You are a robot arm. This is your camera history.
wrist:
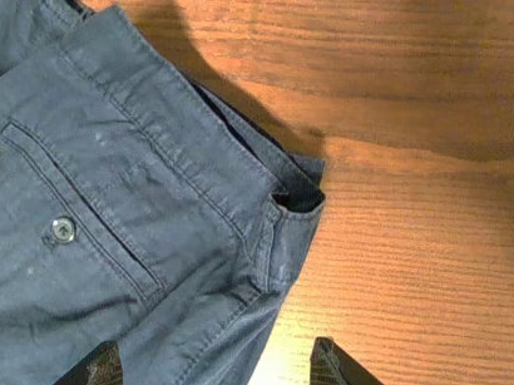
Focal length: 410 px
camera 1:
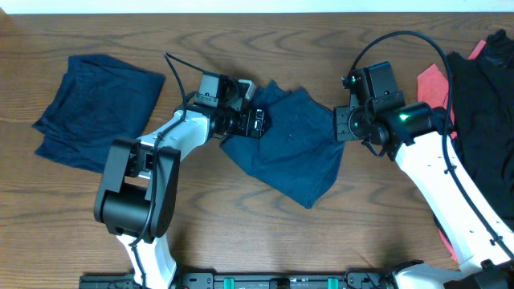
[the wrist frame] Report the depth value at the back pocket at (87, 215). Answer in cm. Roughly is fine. 25 cm
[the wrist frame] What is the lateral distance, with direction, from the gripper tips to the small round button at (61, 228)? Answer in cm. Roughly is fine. 9 cm to the left
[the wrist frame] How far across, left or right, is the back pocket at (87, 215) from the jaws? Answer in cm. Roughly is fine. 8 cm to the left
